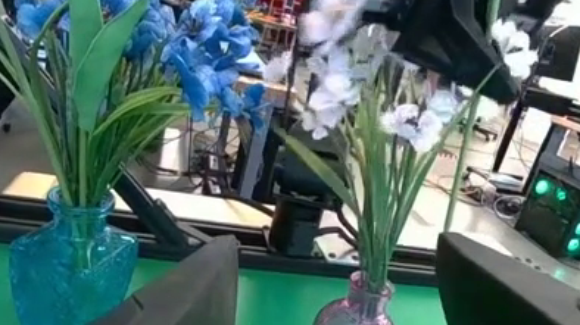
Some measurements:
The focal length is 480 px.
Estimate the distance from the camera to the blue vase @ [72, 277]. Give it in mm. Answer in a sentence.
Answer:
It's roughly 322 millimeters from the lens.
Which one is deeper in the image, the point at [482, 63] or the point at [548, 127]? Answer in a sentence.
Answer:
I think the point at [548, 127].
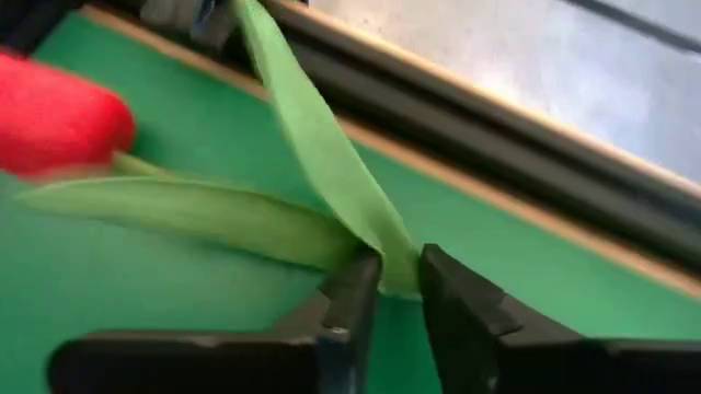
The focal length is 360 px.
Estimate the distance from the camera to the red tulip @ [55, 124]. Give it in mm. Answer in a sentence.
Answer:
It's roughly 85 millimeters from the lens.
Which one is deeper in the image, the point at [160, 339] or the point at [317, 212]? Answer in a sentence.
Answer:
I think the point at [317, 212].
